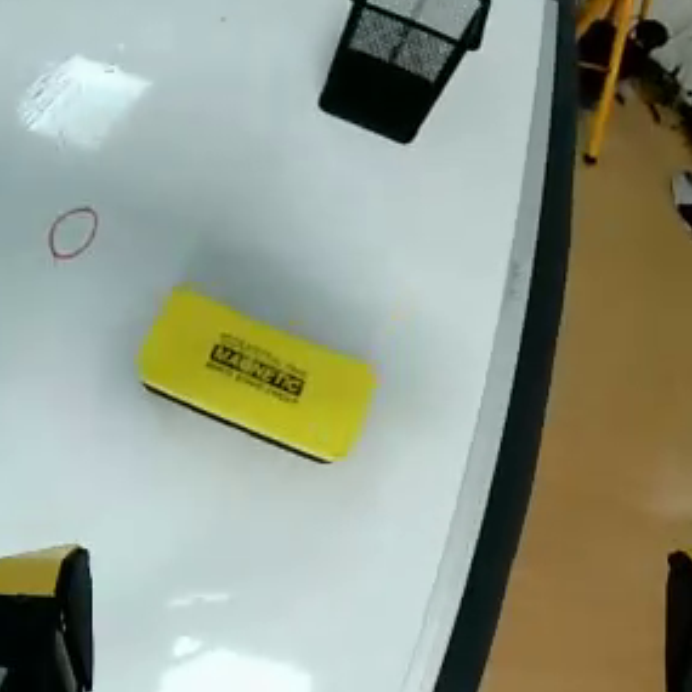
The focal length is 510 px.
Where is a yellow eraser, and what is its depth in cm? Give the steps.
Pixel: (224, 362)
Opposite edges: (151, 333), (364, 421)
Size in pixels = √((364 − 151)² + (421 − 333)²) = 230 px
Real size ≈ 10.9 cm
Depth = focal length × real size ÷ size in pixels = 510 × 10.9 ÷ 230 = 24.2 cm
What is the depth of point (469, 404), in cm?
28.8
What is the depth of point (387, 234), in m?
0.308
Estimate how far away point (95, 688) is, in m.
0.179
